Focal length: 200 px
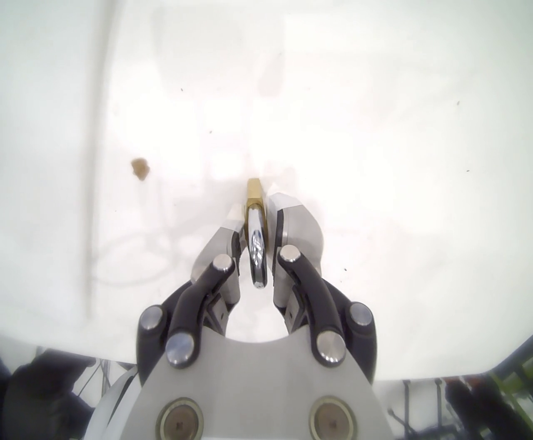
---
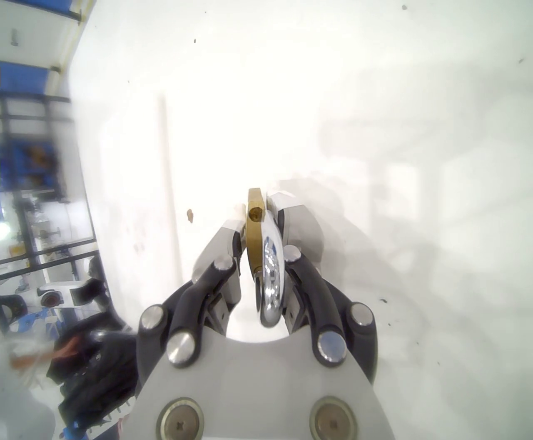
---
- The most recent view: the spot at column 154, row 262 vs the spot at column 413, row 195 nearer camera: spot at column 413, row 195
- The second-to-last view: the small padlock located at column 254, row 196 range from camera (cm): 11.8
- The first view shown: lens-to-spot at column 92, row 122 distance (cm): 11.1
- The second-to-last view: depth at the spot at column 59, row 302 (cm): 16.8
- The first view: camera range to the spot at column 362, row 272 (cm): 17.7
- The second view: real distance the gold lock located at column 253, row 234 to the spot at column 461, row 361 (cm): 11.8
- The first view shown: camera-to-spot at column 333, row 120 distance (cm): 12.1
